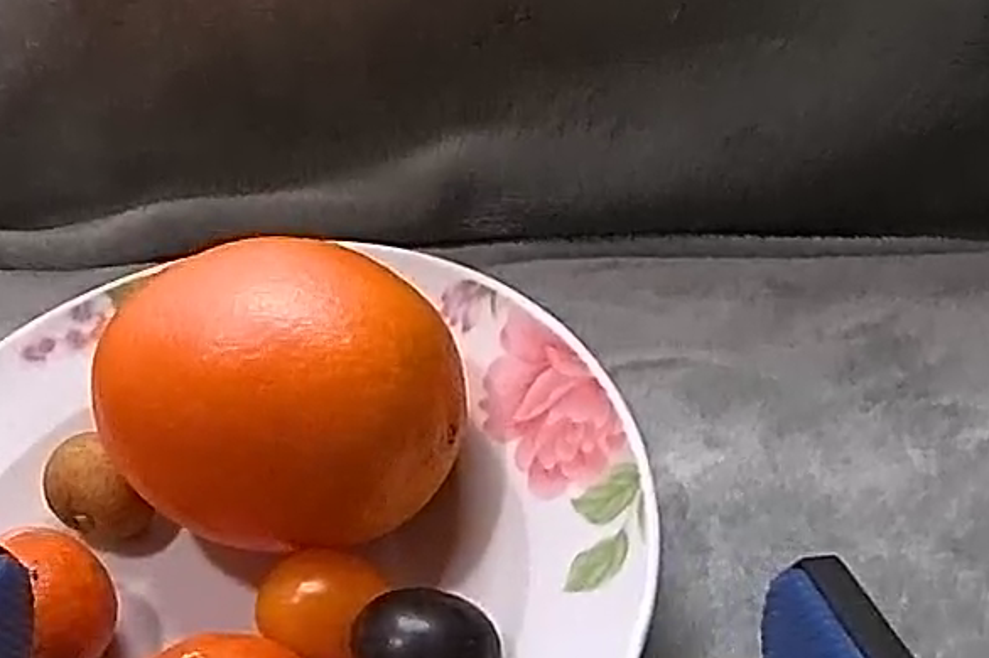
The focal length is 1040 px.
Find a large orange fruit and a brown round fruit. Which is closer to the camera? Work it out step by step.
Large orange fruit: at (275, 385), depth: about 18.6 cm
Brown round fruit: at (88, 493), depth: about 22.3 cm
Depths: 18.6 < 22.3
Answer: large orange fruit
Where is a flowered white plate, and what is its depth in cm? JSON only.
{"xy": [537, 530], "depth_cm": 19.8}
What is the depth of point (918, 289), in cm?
24.5
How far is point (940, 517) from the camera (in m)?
0.194
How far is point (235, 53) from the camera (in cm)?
28.0
